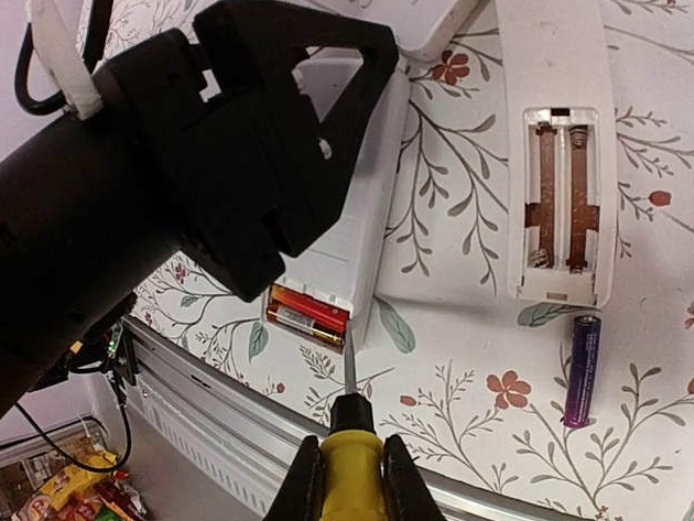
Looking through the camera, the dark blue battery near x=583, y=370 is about 111 mm away.
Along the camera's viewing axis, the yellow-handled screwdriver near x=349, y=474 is 74 mm out.
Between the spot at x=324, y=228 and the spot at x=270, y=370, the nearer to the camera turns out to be the spot at x=324, y=228.
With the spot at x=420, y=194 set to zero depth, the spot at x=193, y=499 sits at 205 mm.
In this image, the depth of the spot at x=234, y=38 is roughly 69 mm.
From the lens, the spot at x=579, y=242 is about 106 mm away.
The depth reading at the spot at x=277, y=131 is 80 mm.
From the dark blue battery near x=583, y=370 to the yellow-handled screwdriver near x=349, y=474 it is 91 mm.
